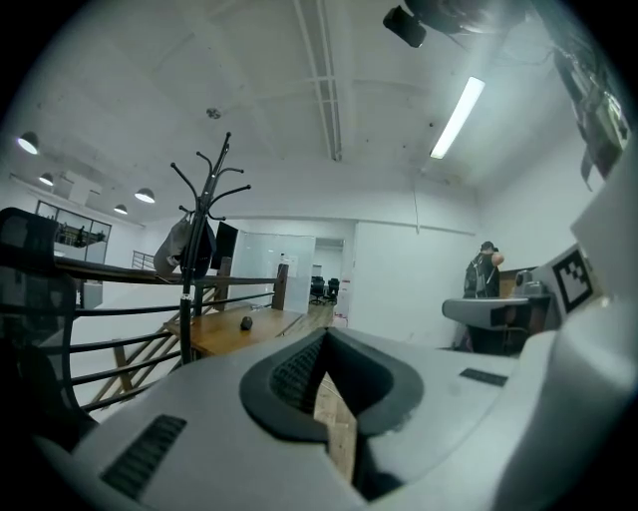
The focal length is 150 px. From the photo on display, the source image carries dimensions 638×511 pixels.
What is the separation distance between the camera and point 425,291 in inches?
84.50

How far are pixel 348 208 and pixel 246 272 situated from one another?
3.92 m

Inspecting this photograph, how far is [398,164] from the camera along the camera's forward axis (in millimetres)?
2440

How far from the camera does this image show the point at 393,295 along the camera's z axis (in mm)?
2232

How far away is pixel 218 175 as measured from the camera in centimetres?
60.6

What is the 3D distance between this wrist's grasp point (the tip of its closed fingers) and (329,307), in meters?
5.66

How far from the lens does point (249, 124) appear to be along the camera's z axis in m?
2.10

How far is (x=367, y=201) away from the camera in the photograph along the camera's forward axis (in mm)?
2464

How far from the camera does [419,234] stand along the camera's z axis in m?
2.29

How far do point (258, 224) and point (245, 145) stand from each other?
2497 mm

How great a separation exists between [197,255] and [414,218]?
280.9cm

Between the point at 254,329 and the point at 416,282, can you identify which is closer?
the point at 254,329

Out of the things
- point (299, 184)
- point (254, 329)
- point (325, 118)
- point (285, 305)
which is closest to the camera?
point (254, 329)

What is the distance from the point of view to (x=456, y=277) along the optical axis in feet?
6.80

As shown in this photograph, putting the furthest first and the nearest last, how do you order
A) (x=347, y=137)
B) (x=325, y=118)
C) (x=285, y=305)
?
(x=285, y=305)
(x=347, y=137)
(x=325, y=118)

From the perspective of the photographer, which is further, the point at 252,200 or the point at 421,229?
the point at 252,200

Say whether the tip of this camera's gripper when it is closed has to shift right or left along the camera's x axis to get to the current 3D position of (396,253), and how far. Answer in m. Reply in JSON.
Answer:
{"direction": "right", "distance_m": 1.214}

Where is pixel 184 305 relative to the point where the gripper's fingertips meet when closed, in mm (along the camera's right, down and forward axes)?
(-587, 165, 382)

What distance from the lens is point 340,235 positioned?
4369mm

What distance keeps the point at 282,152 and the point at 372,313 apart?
140.11 inches

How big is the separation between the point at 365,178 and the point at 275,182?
174.9cm

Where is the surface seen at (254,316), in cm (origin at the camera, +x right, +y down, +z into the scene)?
(-56.1, 52.5, 115.3)

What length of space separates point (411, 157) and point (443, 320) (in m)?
2.94

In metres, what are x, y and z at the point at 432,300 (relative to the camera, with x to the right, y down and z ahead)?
(1.817, 0.765, 2.100)

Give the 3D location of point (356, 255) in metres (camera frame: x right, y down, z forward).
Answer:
(0.566, 0.009, 2.409)

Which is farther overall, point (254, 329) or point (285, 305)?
point (285, 305)

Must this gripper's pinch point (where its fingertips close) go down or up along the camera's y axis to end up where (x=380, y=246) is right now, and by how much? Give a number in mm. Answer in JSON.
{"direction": "up", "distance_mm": 192}
